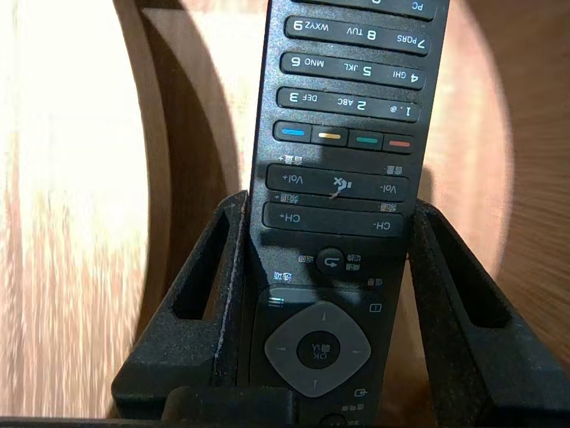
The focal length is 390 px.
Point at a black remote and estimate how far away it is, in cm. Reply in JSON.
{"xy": [352, 49], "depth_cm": 9.4}
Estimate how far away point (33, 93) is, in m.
0.134
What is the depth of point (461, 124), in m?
0.211
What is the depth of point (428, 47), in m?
0.095
